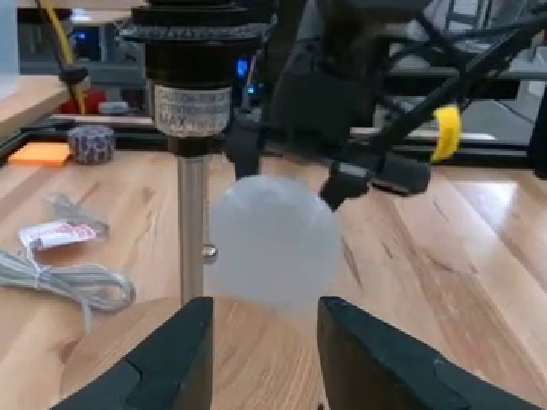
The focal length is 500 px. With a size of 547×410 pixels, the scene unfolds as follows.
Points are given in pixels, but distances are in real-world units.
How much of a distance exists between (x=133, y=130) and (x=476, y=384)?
723mm

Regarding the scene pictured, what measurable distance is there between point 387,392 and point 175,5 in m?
0.16

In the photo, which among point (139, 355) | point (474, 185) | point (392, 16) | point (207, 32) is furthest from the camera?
point (474, 185)

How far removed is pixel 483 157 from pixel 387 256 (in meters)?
0.34

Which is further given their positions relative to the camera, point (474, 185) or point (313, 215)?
point (474, 185)

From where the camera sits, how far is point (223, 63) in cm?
19.5

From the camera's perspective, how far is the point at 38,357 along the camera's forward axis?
0.30 meters

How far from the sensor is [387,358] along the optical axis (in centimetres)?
7.6

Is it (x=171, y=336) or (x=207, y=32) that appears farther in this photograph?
(x=207, y=32)

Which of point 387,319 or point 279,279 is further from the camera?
point 387,319

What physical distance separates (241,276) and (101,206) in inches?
9.84

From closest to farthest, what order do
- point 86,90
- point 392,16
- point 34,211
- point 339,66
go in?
point 392,16 → point 339,66 → point 34,211 → point 86,90

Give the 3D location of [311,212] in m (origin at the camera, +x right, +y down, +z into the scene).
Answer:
(0.025, 0.006, 0.344)

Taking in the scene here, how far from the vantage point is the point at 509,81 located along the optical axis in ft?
3.66

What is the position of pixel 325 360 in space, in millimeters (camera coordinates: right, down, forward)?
(10, 31, 99)

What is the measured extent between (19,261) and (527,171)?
65.0cm

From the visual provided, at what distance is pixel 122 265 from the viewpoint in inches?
16.34

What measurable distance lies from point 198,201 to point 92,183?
0.39 meters

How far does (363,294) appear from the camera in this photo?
0.40m

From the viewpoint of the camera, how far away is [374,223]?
0.53 m

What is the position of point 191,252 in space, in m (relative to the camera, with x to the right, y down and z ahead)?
(-0.042, 0.024, 0.245)

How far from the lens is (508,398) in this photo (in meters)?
0.07

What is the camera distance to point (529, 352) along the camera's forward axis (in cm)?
35.1
